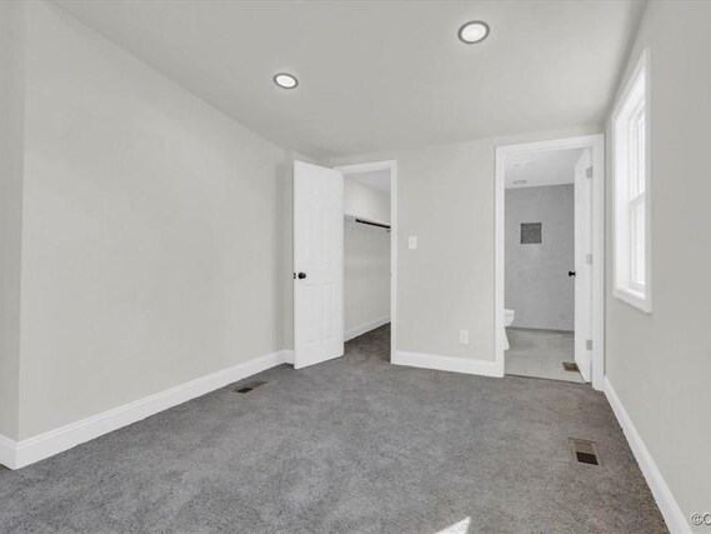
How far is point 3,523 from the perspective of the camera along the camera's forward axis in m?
1.49

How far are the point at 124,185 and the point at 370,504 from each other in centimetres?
225

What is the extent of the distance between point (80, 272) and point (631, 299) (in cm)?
305

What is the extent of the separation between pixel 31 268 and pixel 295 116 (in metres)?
2.04

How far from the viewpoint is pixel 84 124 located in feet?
7.06

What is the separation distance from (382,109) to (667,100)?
1870 millimetres

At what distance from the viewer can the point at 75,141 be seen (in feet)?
6.91

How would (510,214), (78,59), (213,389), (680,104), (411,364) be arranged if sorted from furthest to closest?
(510,214) → (411,364) → (213,389) → (78,59) → (680,104)

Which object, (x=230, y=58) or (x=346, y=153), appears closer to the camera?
(x=230, y=58)

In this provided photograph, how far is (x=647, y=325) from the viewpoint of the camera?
1.74 m

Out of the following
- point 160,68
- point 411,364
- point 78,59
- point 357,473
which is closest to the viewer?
point 357,473

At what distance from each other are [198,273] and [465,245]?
7.46 ft

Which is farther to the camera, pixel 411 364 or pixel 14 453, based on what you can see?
pixel 411 364

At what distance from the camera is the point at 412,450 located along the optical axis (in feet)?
6.53

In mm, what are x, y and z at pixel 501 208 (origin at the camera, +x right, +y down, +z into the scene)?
(1292, -516, 3244)

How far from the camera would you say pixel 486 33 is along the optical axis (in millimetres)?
2015

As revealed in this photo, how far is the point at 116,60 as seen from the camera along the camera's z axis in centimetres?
230

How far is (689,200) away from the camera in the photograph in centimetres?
124

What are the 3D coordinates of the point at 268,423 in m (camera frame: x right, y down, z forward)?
(-0.54, 0.98, 2.36)

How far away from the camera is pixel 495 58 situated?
7.27 ft

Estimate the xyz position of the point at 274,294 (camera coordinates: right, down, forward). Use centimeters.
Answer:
(-79, 27, 367)

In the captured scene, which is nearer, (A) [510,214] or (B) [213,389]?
(B) [213,389]

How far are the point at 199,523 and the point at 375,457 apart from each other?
85 cm
